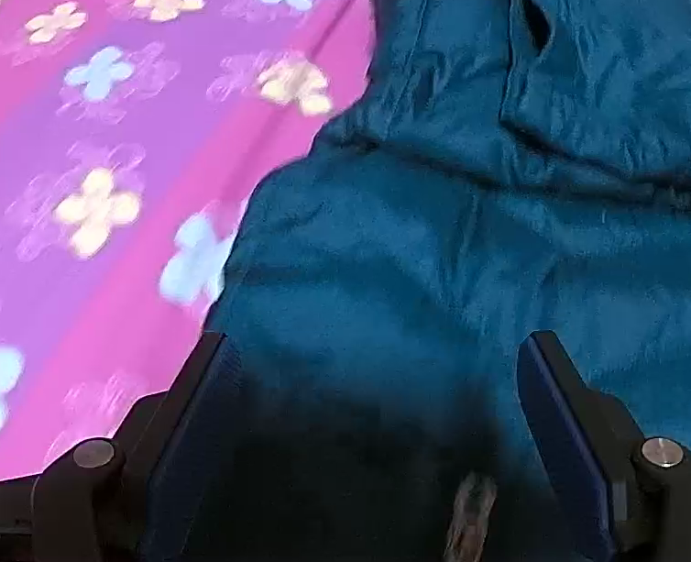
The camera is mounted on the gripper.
The image puts the surface at column 313, row 31 at a depth of 28 cm.
Comparing the surface at column 220, row 42 with the surface at column 303, row 248, the nearer to the camera is the surface at column 303, row 248.
The camera sees the surface at column 222, row 113 at a depth of 24 cm.
In the real scene, the surface at column 222, row 113 and the surface at column 220, row 42 are separated by 6 cm, point to point.
From the viewpoint of this photo, the surface at column 516, row 231 is 19 cm away.
The surface at column 60, row 6 is at a depth of 29 cm.
